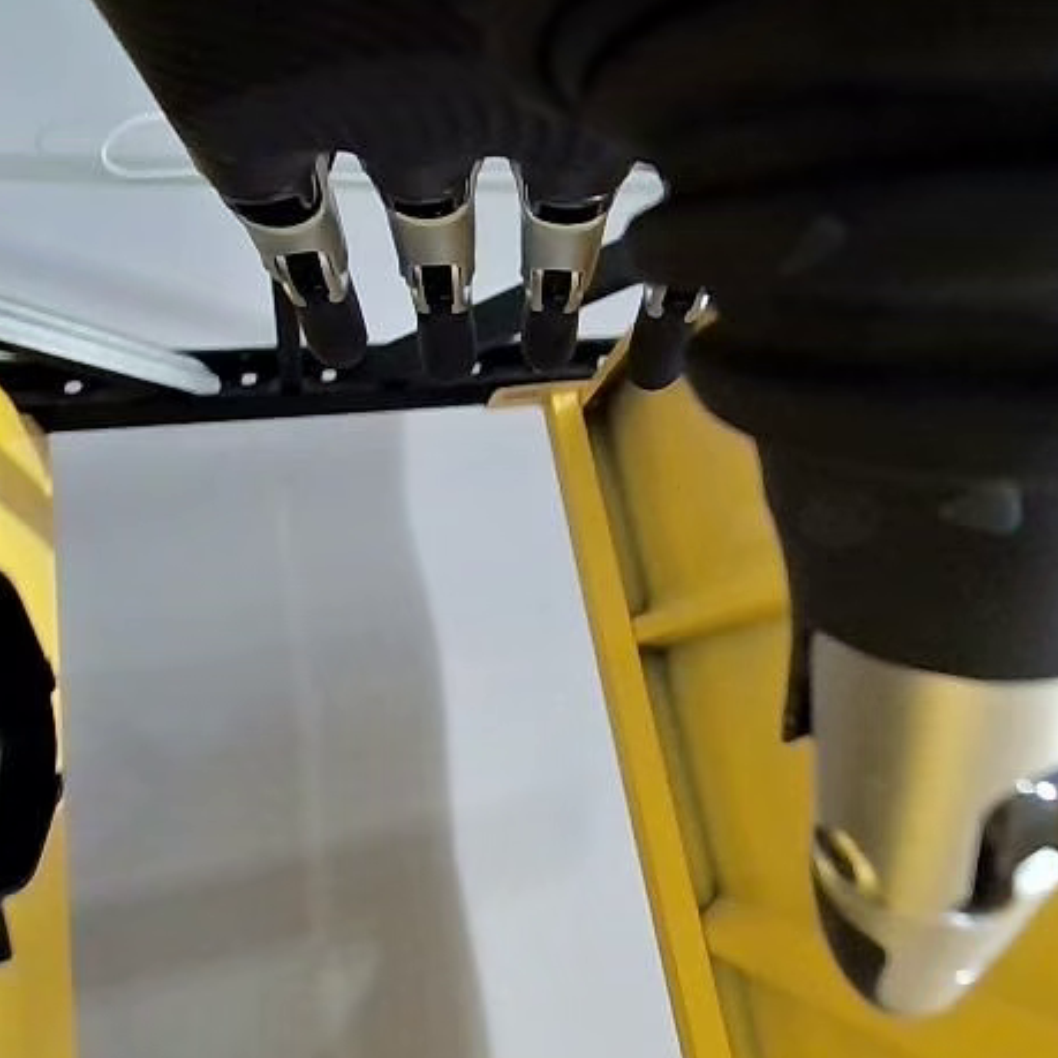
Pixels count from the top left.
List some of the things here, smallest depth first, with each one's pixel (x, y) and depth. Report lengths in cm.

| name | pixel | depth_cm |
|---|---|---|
| black plastic part | [863, 962] | 8.1 |
| black plastic part | [641, 372] | 18.4 |

